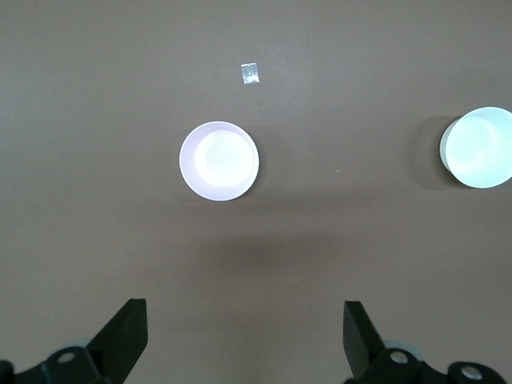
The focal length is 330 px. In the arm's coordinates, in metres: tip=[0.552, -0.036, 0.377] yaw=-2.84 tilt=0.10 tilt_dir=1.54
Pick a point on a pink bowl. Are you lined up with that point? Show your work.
Pink bowl: pixel (219, 161)
Spot straight below the gripper: (269, 175)
Gap right in the image ≈ -0.080 m
Gap up in the image ≈ 0.026 m
Image right, in the arm's axes = (cos(yaw), sin(yaw)) = (cos(-2.84), sin(-2.84)) = (-0.955, -0.297)
Image up, in the arm's axes = (-sin(yaw), cos(yaw)) = (0.297, -0.955)
Move = gap right · image right + gap up · image up = -0.080 · (-0.955, -0.297) + 0.026 · (0.297, -0.955) = (0.084, -0.001) m
Target = tip + move = (0.552, -0.036) + (0.084, -0.001) = (0.636, -0.037) m
Length of the move = √(0.084² + (-0.001)²) = 0.084 m
Lined up (within 0.02 m)? 0.084 ≥ 0.02, so no
